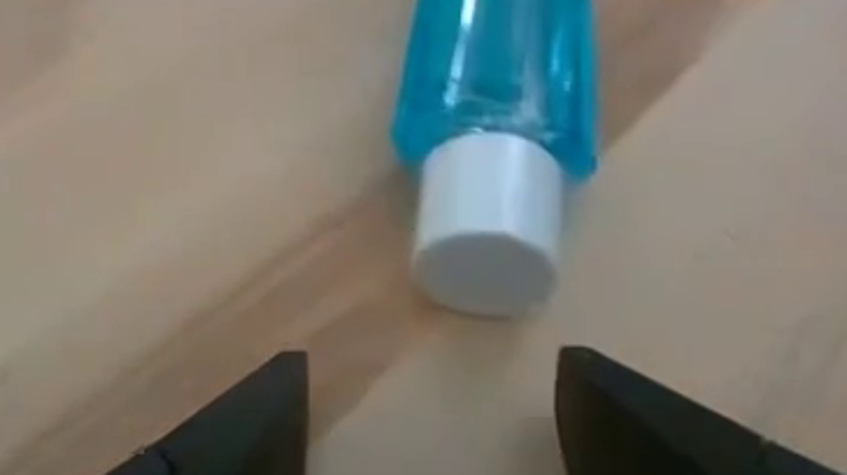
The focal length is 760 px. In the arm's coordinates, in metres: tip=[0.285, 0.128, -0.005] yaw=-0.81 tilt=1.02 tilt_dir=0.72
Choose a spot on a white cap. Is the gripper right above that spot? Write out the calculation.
White cap: at (489, 229)
Going straight down, the gripper lands at: (436, 399)
Error right in the image ≈ 0.006 m
Error up in the image ≈ 0.016 m
Image right, in the arm's axes = (cos(yaw), sin(yaw)) = (cos(-0.81), sin(-0.81)) = (0.689, -0.724)
Image up, in the arm's axes = (-sin(yaw), cos(yaw)) = (0.724, 0.689)
Move = error right × image right + error up × image up = 0.006 × (0.689, -0.724) + 0.016 × (0.724, 0.689) = (0.016, 0.007) m
Target = tip + move = (0.285, 0.128) + (0.016, 0.007) = (0.301, 0.135) m
Length of the move = √(0.016² + 0.007²) = 0.017 m
Lined up (within 0.02 m)? 0.017 < 0.02, so yes
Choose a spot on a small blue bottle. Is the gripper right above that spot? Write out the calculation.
Small blue bottle: at (494, 115)
Going straight down, the gripper lands at: (436, 399)
Error right in the image ≈ 0.008 m
Error up in the image ≈ 0.038 m
Image right, in the arm's axes = (cos(yaw), sin(yaw)) = (cos(-0.81), sin(-0.81)) = (0.689, -0.724)
Image up, in the arm's axes = (-sin(yaw), cos(yaw)) = (0.724, 0.689)
Move = error right × image right + error up × image up = 0.008 × (0.689, -0.724) + 0.038 × (0.724, 0.689) = (0.033, 0.020) m
Target = tip + move = (0.285, 0.128) + (0.033, 0.020) = (0.318, 0.148) m
Length of the move = √(0.033² + 0.020²) = 0.039 m
Lined up (within 0.02 m)? 0.039 ≥ 0.02, so no
